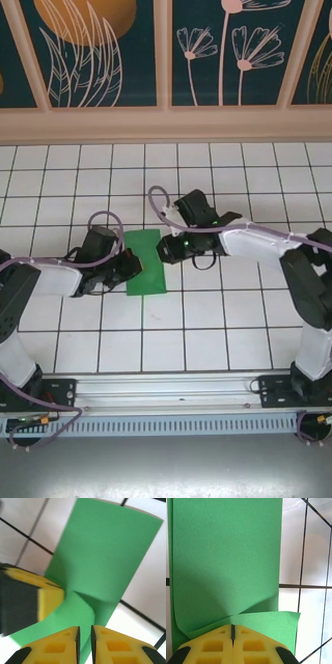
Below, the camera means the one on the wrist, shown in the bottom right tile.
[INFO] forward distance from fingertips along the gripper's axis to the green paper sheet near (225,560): 2 cm
